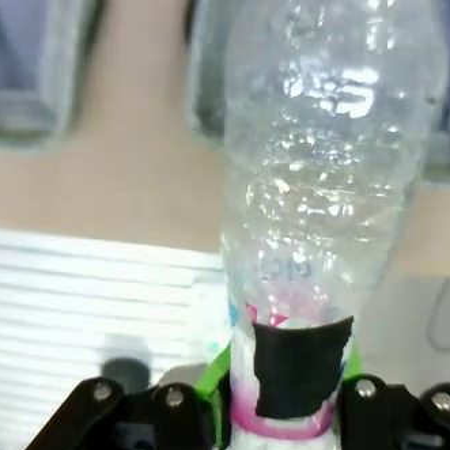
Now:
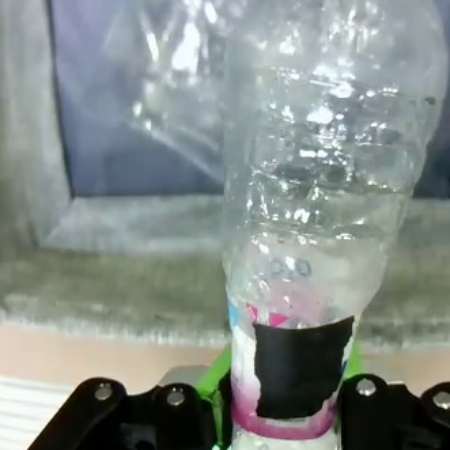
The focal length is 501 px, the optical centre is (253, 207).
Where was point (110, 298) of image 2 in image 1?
hidden
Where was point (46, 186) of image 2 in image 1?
[214, 78]
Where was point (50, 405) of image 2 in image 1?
[61, 310]
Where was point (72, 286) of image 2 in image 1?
hidden
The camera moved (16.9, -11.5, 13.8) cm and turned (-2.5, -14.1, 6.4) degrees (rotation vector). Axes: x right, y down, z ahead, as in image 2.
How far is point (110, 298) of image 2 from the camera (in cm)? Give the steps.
Same point in image 1: hidden, so can't triangulate
Estimated depth: about 23.2 cm
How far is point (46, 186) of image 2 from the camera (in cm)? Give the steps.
Same point in image 1: (214, 78)
Lens distortion: too large to triangulate
Estimated depth: about 26.3 cm
